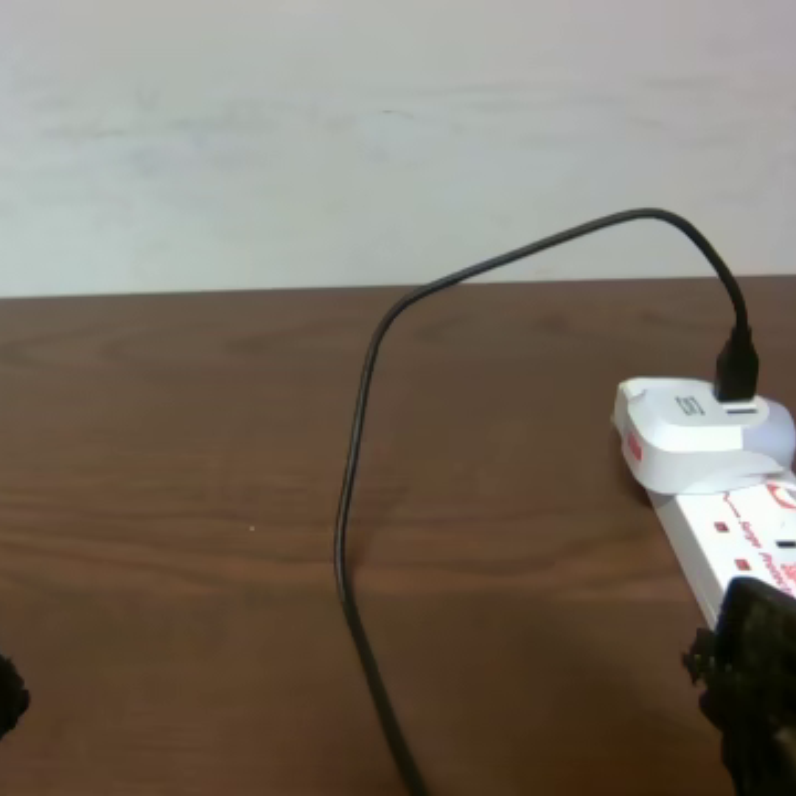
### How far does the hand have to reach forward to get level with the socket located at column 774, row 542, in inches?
6.5

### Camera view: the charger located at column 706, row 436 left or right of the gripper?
right

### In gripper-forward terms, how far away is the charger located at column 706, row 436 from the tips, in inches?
8.4

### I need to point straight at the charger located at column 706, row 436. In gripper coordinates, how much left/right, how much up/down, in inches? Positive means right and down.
6.5, 3.1

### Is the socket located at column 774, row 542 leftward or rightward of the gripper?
right

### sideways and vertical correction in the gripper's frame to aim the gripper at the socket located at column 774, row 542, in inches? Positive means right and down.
6.9, 4.0

